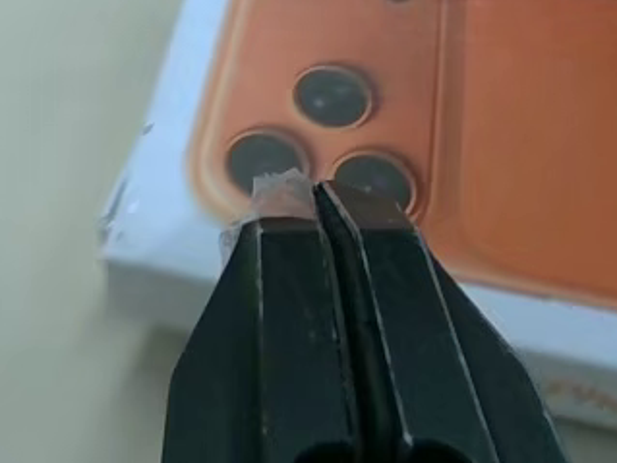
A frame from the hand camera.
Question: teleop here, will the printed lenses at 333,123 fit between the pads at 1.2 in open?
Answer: Yes

